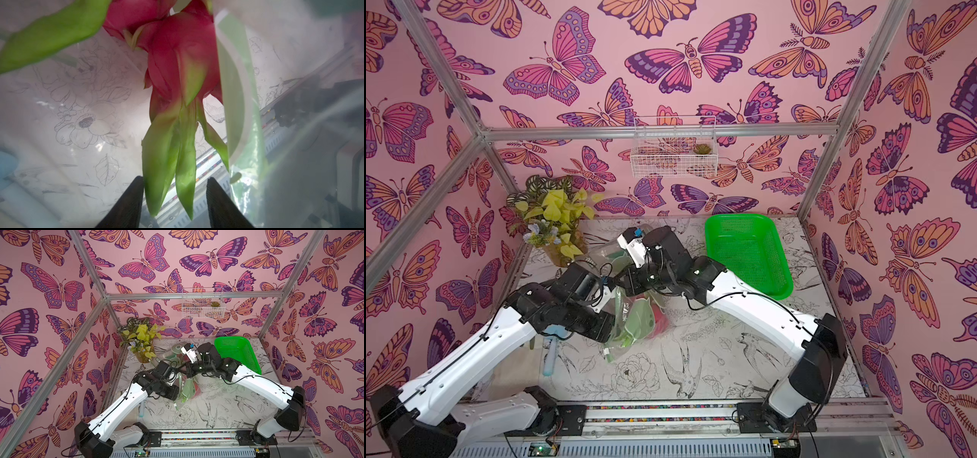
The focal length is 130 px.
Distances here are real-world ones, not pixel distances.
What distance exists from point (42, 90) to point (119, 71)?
11.5 centimetres

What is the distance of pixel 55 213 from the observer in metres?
0.22

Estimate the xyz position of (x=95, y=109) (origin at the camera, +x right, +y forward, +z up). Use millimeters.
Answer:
(-140, 220, 3)

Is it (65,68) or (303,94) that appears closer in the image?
(65,68)

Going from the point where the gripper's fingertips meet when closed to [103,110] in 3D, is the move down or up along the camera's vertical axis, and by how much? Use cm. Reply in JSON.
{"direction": "up", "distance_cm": 5.2}

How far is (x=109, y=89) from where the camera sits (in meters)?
0.22

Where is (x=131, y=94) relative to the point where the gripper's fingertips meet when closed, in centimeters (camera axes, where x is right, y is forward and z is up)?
(-8.3, 14.1, 8.0)

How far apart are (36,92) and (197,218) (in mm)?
410

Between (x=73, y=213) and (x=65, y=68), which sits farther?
(x=73, y=213)

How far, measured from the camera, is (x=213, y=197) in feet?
0.26

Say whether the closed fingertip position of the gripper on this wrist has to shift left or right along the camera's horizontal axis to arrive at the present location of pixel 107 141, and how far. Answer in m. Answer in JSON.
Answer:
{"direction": "left", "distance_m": 0.125}

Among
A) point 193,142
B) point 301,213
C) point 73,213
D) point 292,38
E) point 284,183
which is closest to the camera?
point 193,142

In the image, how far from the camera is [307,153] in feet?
1.50

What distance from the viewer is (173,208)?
0.980ft

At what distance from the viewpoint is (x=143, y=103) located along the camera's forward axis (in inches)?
9.66

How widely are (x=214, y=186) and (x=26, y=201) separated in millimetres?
293

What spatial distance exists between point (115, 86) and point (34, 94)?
0.11m

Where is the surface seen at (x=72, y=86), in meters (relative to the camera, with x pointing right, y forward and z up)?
(-0.167, 0.205, 0.038)

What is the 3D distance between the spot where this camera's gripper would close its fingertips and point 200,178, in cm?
25.2

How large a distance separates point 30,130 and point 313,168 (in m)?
0.82

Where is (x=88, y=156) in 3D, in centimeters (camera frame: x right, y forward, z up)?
(-15.6, 22.7, -7.4)

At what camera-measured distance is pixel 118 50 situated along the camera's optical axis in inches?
8.65

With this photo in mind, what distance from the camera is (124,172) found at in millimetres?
251

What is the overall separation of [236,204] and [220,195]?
0.197 ft

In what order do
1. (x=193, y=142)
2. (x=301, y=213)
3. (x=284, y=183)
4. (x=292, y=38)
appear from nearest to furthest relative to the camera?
1. (x=193, y=142)
2. (x=292, y=38)
3. (x=284, y=183)
4. (x=301, y=213)

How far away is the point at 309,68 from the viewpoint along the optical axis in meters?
0.40

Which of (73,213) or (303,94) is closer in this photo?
(73,213)
